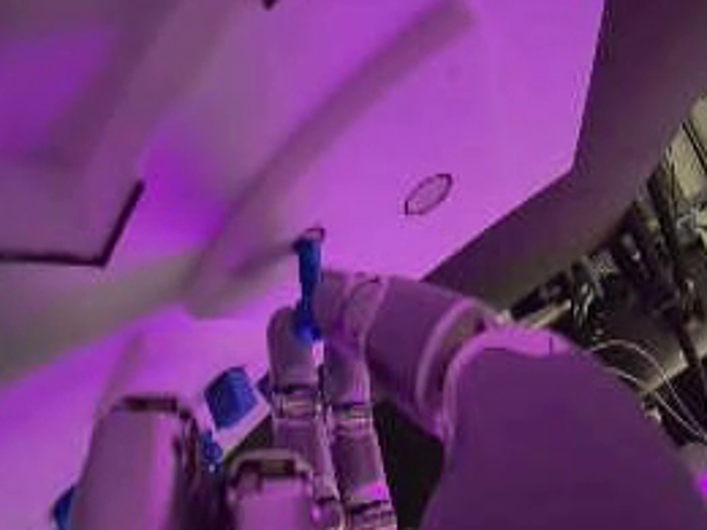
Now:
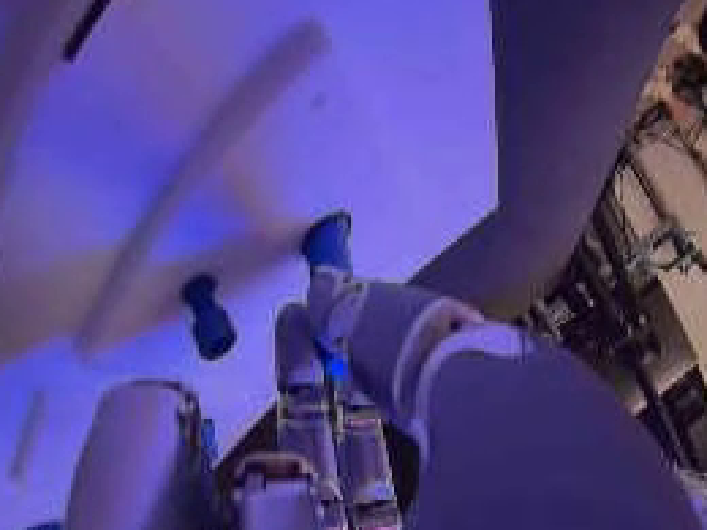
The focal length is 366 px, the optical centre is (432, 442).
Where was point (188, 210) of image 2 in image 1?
[315, 166]
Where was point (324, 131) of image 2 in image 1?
[446, 99]
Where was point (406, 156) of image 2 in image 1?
[506, 124]
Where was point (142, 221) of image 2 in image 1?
[268, 173]
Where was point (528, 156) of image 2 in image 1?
[606, 125]
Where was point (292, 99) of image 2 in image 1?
[425, 68]
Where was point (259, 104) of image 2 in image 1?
[397, 71]
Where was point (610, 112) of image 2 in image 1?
[684, 89]
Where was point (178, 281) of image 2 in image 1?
[291, 232]
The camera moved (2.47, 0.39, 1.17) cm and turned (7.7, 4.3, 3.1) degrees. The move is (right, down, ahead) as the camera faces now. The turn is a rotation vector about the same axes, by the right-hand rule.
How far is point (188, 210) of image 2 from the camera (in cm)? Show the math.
Same point in image 1: (315, 166)
Lens distortion: too large to triangulate
Depth by eye ≈ 7.9 cm
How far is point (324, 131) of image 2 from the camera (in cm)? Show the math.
Same point in image 1: (446, 99)
Lens distortion: too large to triangulate
Depth by eye ≈ 9.2 cm
